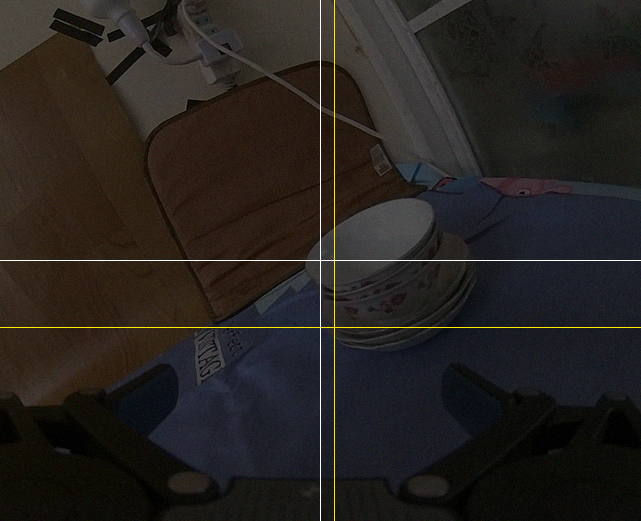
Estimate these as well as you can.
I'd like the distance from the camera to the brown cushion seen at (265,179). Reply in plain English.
From the lens, the brown cushion seen at (265,179) is about 61.5 centimeters away.
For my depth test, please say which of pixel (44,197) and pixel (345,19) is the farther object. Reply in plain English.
Of pixel (44,197) and pixel (345,19), the one with the larger depth is pixel (345,19).
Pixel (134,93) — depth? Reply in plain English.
Measured from the camera, pixel (134,93) is 54.8 centimeters away.
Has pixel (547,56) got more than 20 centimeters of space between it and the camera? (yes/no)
yes
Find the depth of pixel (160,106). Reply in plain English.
In camera coordinates, pixel (160,106) has a depth of 56.5 centimeters.
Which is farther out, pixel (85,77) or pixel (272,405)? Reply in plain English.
In this photo, of pixel (85,77) and pixel (272,405), the more distant one is pixel (85,77).
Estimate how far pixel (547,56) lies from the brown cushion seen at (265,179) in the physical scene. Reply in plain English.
A string stretched from the brown cushion seen at (265,179) to pixel (547,56) would measure 45.0 centimeters.
